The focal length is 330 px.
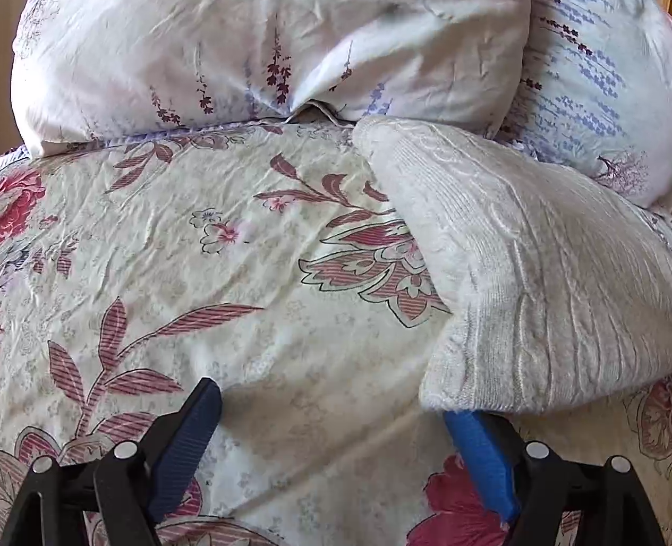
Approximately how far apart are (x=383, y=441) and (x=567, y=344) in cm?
7.7

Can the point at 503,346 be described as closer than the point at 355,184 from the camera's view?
Yes

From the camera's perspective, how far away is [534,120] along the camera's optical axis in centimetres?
29.0

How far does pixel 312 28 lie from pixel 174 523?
0.966 ft

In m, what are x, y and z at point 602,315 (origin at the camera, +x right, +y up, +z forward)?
(0.110, -0.015, 0.101)

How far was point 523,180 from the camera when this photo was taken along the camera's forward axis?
5.53 inches

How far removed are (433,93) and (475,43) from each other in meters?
0.065

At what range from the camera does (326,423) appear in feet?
0.349

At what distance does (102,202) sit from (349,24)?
0.727 ft

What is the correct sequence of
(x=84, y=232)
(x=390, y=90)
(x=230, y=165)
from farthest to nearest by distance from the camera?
(x=390, y=90) → (x=230, y=165) → (x=84, y=232)

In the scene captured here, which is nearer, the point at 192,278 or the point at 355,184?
the point at 192,278

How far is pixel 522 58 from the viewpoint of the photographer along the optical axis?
26.0 cm

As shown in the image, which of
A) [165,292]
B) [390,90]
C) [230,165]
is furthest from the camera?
[390,90]

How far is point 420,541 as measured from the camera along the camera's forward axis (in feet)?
0.266

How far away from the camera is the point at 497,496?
60mm

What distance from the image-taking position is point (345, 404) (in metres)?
0.113

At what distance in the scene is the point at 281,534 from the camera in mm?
79

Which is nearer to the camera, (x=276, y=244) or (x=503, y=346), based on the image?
(x=503, y=346)

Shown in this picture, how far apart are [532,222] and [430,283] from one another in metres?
0.060

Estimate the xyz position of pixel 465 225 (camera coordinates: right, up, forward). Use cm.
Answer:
(4.9, 1.9, 11.7)

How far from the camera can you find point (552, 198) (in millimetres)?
137

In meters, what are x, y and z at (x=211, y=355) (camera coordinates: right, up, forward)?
(-0.050, -0.032, 0.121)

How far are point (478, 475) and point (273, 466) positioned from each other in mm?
66
